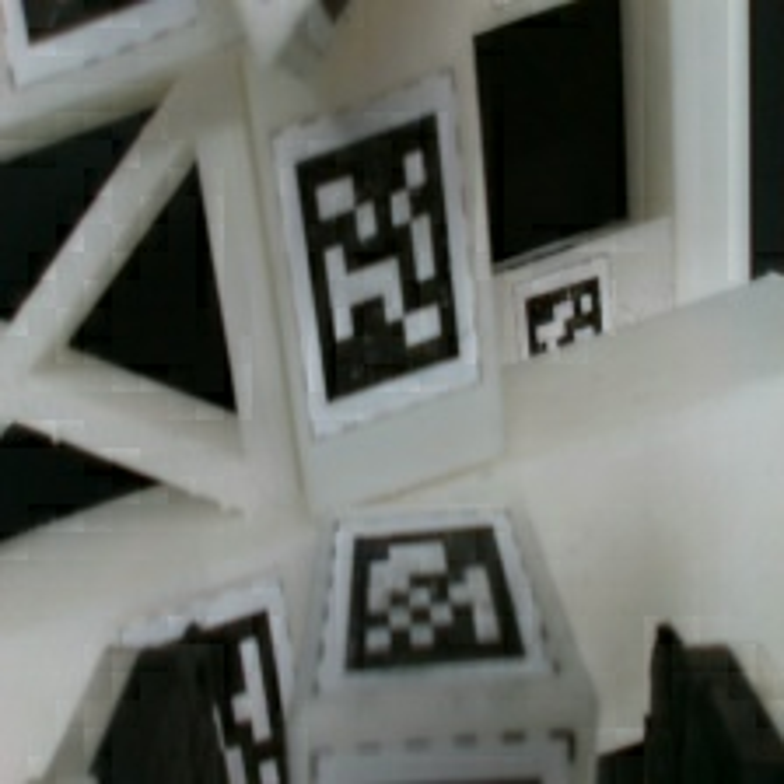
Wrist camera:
Question: Depth reading at the tagged panel at <376, 253> in inches?
Answer: 3.1in

Question: How wide is the tagged panel at <376, 253>, so I know how far to open the claw in inches?
Answer: 1.1in

